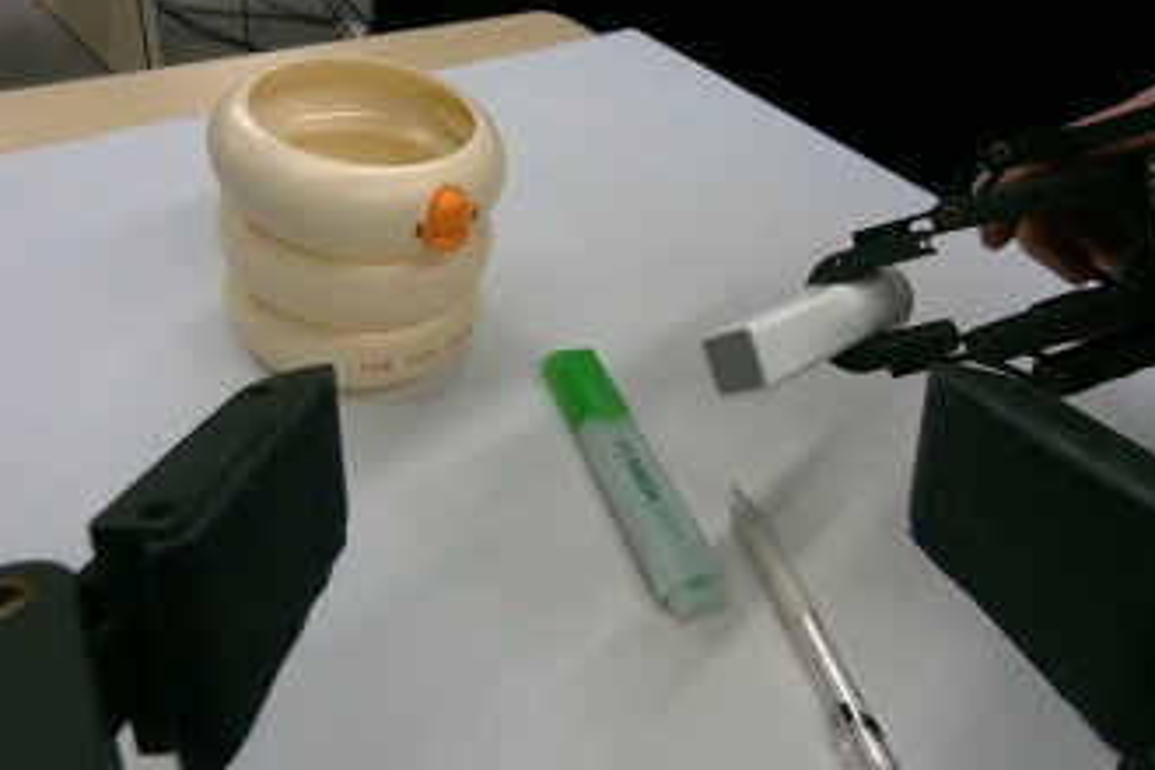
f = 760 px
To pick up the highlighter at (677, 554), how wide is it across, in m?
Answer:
0.024 metres
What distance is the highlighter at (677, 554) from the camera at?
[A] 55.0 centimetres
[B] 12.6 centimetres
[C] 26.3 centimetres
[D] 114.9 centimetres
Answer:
[C]
